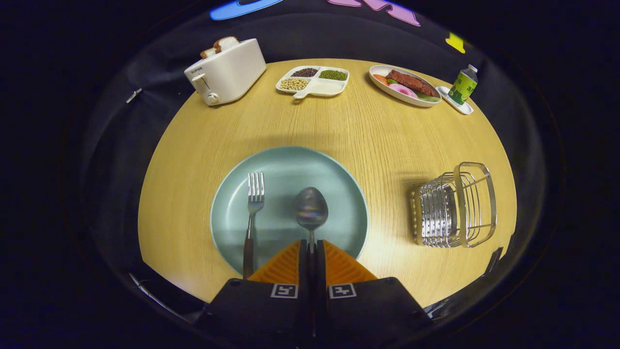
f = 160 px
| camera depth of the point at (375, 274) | 0.160m |
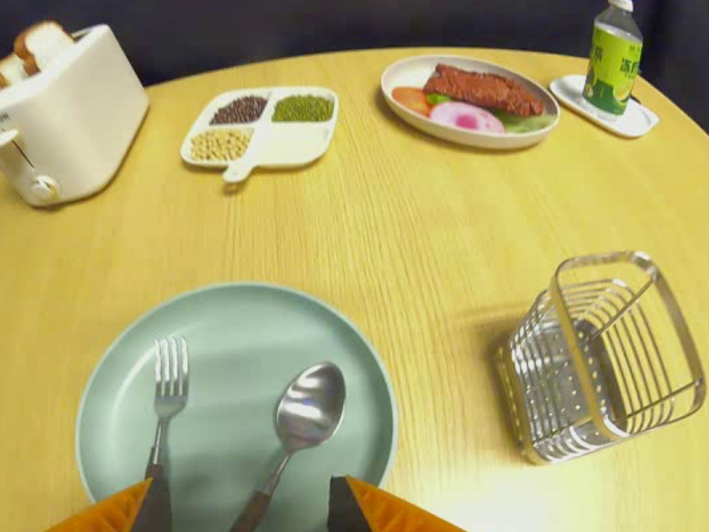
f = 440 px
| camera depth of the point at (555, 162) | 0.394m |
